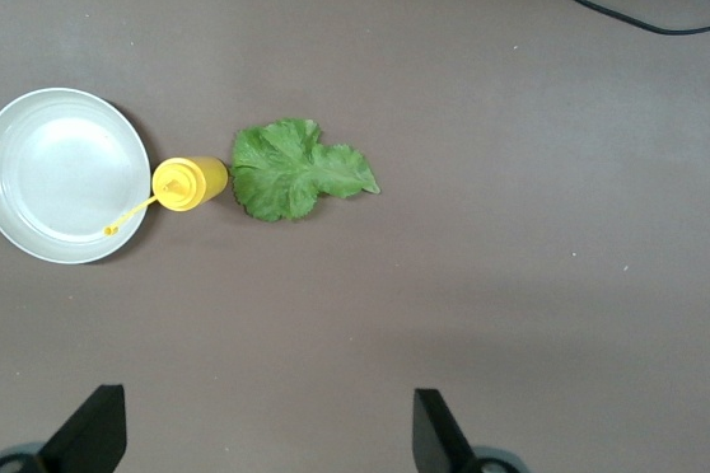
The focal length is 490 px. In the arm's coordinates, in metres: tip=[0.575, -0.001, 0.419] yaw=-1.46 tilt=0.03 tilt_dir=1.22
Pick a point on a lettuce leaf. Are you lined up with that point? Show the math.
Lettuce leaf: at (284, 168)
Going straight down, the gripper lands at: (301, 234)
Offset right in the image ≈ -0.019 m
Offset up in the image ≈ 0.078 m
Image right, in the arm's axes = (cos(yaw), sin(yaw)) = (cos(-1.46), sin(-1.46)) = (0.111, -0.994)
Image up, in the arm's axes = (-sin(yaw), cos(yaw)) = (0.994, 0.111)
Move = offset right × image right + offset up × image up = -0.019 × (0.111, -0.994) + 0.078 × (0.994, 0.111) = (0.075, 0.028) m
New position = tip + move = (0.575, -0.001) + (0.075, 0.028) = (0.650, 0.027) m
Distance to move = √(0.075² + 0.028²) = 0.080 m
Lined up (within 0.02 m)? 0.080 ≥ 0.02, so no
